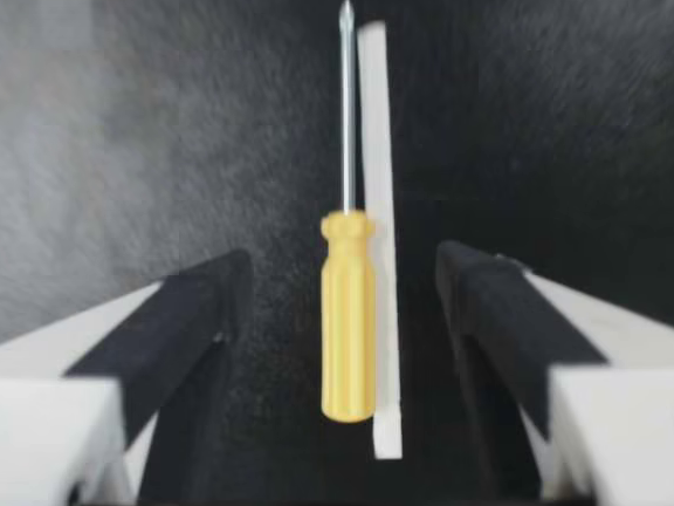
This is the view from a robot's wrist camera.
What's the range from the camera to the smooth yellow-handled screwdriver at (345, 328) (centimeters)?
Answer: I'd estimate 24.3 centimeters.
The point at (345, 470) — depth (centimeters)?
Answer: Close to 25.2 centimeters.
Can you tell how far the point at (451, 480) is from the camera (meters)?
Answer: Looks like 0.251 meters.
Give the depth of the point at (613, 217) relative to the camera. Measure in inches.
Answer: It's about 9.9 inches away.
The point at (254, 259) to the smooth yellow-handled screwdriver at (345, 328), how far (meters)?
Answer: Best guess: 0.040 meters.
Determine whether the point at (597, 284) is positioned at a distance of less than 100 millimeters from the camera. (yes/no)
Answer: no
